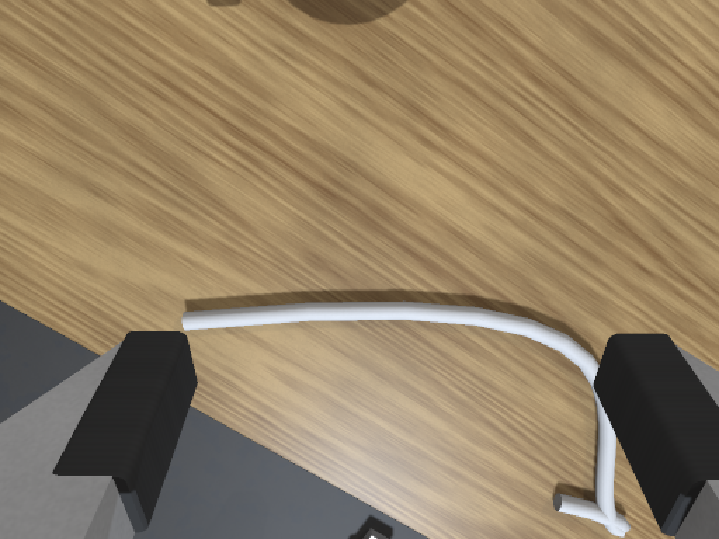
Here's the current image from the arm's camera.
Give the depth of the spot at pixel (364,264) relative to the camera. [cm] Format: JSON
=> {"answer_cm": 20.6}
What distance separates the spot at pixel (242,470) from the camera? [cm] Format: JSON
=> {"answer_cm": 22.2}
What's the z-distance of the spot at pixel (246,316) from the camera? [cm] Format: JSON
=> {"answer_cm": 20.1}
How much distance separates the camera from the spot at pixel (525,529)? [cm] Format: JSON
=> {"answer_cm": 23.3}
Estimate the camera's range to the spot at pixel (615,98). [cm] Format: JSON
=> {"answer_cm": 19.6}
